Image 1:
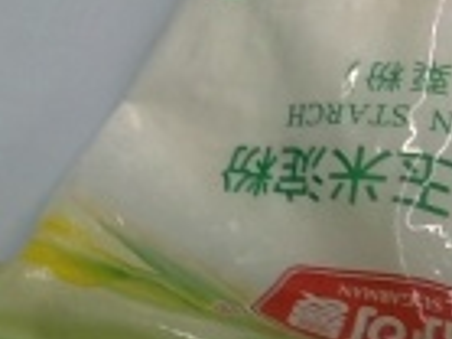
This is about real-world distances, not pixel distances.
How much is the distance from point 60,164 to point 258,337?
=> About 0.070 meters
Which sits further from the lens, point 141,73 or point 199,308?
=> Point 141,73
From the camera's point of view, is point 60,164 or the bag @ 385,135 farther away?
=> Point 60,164
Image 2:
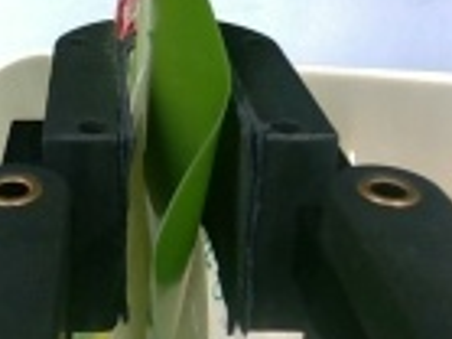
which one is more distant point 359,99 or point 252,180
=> Point 359,99
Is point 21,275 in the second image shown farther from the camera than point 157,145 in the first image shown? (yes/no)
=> No
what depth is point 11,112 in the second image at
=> About 0.234 meters
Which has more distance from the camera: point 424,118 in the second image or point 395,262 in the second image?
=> Point 424,118 in the second image
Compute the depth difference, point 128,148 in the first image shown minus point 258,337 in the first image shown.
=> About 0.030 meters
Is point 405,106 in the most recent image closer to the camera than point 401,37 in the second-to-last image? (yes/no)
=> No
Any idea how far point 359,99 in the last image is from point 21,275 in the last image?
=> About 0.170 meters
